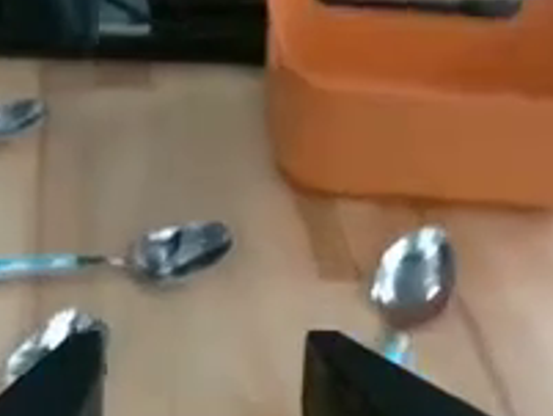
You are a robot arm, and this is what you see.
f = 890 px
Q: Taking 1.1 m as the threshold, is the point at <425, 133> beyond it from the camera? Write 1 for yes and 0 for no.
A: 0
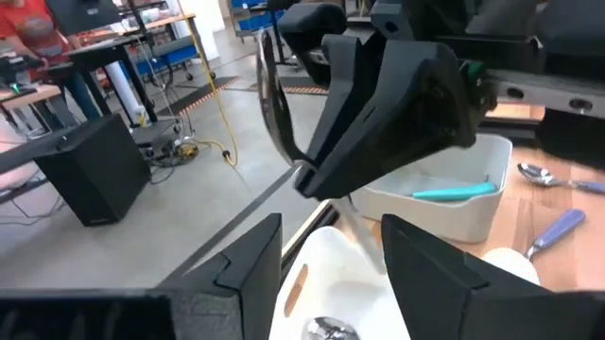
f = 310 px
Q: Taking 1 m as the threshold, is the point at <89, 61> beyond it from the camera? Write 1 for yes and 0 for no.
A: 1
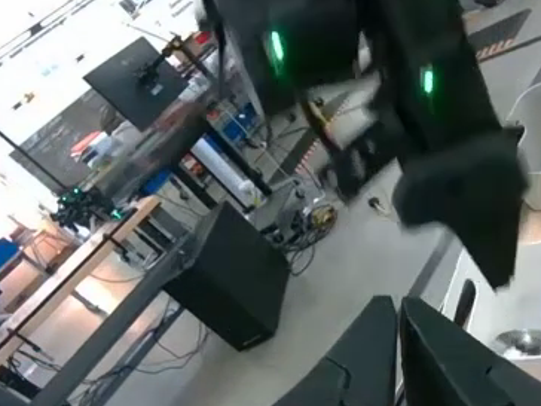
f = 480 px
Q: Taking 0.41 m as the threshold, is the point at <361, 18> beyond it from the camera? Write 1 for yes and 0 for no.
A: 0
